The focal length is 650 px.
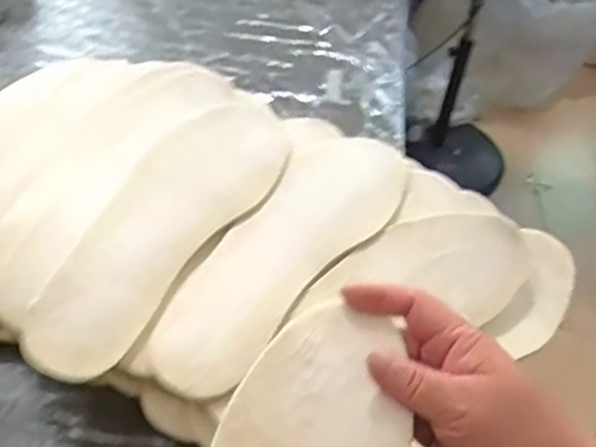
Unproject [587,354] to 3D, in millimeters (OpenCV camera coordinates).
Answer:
(637, 288, 1439)

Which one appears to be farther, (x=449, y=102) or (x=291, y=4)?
(x=449, y=102)

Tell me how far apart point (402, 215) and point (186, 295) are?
0.19m

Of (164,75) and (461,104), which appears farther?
(461,104)

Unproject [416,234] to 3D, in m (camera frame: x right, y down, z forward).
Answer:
(0.090, 0.008, 0.495)

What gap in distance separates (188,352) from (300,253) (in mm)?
110

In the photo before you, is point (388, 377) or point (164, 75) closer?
point (388, 377)

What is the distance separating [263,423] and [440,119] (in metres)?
1.51

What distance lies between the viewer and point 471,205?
531 mm

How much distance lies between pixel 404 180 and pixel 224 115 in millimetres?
155

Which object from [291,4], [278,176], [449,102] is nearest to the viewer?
[278,176]

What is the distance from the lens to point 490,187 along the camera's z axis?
1.94 meters

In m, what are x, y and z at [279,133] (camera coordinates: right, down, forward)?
(-0.015, -0.075, 0.538)

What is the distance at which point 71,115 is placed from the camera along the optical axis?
53.8 cm

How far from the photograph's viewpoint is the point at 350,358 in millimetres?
348

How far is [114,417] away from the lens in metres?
0.42

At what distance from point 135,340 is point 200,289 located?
0.05m

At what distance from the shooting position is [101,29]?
0.77 meters

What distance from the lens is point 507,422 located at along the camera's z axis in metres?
0.31

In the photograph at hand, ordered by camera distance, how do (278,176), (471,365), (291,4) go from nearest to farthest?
(471,365), (278,176), (291,4)

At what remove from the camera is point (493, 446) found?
308mm

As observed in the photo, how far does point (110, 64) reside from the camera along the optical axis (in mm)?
605

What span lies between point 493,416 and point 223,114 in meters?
0.32
